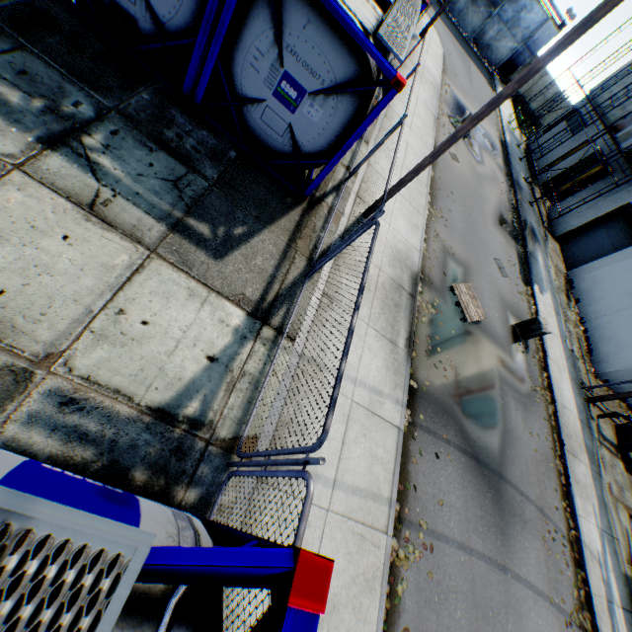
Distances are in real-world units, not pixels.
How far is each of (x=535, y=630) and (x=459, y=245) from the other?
1108 cm

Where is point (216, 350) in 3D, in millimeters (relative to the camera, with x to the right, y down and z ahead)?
(-1531, 526, 4875)

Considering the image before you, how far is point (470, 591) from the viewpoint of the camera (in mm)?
6320

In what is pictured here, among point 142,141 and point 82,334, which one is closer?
point 82,334

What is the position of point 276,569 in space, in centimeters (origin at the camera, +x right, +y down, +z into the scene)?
(-19, 122, 153)

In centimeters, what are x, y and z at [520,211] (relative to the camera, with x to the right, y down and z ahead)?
(1227, -624, 1892)

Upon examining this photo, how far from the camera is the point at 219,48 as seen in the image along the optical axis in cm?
553

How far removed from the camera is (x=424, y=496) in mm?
6520

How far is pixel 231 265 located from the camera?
5.60 metres

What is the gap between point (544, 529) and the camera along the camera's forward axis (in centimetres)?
860

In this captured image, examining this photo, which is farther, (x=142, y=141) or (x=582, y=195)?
(x=582, y=195)

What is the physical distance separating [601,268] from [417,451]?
18684 mm

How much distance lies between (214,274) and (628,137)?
24.8 meters

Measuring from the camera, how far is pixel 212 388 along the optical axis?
4629mm

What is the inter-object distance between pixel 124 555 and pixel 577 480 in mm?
13783

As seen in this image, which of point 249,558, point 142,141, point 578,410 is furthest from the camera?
point 578,410

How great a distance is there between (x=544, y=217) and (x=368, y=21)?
2259 centimetres

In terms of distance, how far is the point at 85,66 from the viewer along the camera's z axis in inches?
210

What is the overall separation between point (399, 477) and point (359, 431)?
4.69 feet

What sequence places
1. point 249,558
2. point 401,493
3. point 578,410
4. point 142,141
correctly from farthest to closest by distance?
point 578,410 → point 401,493 → point 142,141 → point 249,558

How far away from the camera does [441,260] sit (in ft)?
35.9

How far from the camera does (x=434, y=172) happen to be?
1360 cm

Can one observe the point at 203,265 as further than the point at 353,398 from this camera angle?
No
